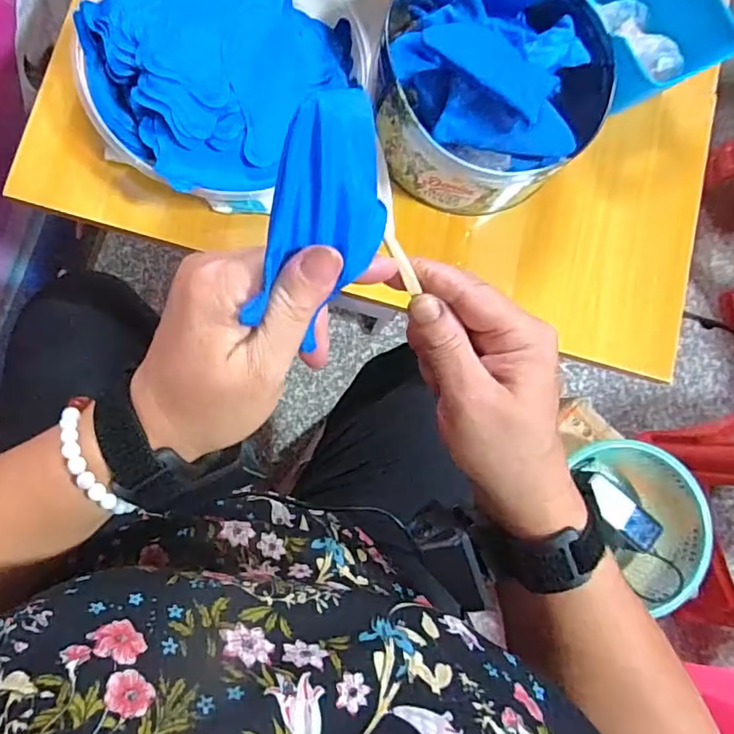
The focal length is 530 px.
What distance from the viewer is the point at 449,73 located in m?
0.42

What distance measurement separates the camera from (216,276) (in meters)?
0.21

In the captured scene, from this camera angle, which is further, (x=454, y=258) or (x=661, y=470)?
(x=661, y=470)

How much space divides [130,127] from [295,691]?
1.344ft

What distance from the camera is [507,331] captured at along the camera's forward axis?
268 mm

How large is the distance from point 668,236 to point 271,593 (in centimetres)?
49.0

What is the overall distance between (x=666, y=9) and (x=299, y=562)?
56.4cm

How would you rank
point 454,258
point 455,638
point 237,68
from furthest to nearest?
point 454,258 → point 237,68 → point 455,638

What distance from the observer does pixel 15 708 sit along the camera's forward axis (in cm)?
15.6

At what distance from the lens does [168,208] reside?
1.473 ft

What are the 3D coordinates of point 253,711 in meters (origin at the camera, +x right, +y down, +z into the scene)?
(-0.042, 0.123, 0.181)

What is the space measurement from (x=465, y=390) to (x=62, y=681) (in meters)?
0.20

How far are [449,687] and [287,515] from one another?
202 millimetres

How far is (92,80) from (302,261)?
0.33 m

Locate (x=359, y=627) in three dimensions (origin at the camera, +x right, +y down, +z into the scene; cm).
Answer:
(-0.6, 12.0, 24.1)

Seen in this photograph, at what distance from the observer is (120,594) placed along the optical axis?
8.11 inches

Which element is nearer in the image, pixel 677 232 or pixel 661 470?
pixel 677 232

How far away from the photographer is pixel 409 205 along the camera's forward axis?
0.48 meters

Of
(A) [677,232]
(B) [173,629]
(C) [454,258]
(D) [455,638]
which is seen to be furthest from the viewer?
(A) [677,232]

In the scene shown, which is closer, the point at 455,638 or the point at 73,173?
the point at 455,638

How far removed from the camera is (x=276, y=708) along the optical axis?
0.19 meters

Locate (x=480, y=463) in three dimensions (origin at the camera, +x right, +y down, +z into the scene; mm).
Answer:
(52, 47, 267)

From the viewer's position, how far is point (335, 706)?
201 millimetres
